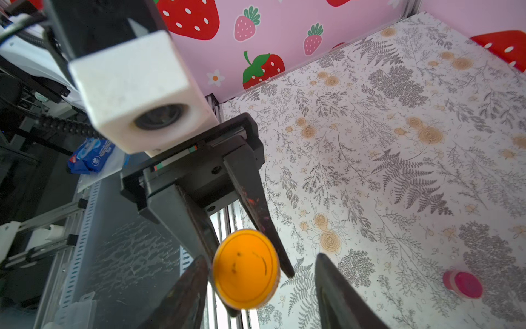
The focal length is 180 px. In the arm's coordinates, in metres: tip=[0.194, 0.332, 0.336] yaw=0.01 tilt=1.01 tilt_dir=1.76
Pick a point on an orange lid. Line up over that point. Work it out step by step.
Orange lid: at (245, 266)
Where the gripper would land: (261, 266)
Offset right in the image ≈ -0.004 m
Offset up in the image ≈ -0.001 m
Image right, in the arm's axes = (cos(yaw), sin(yaw)) = (cos(0.01), sin(0.01)) = (1.000, 0.010)
Image up, in the arm's axes = (-sin(yaw), cos(yaw)) = (-0.010, 1.000)
Move = offset right * image right + offset up * image up = -0.004 * (1.000, 0.010) + (-0.001) * (-0.010, 1.000) = (-0.004, -0.001) m
Goal = tip + move = (0.194, 0.332) + (-0.004, -0.001) = (0.190, 0.331) m
Distance to move = sqrt((-0.004)^2 + (-0.001)^2) = 0.004 m
Lined up before the move (within 0.02 m)? 0.004 < 0.02, so yes
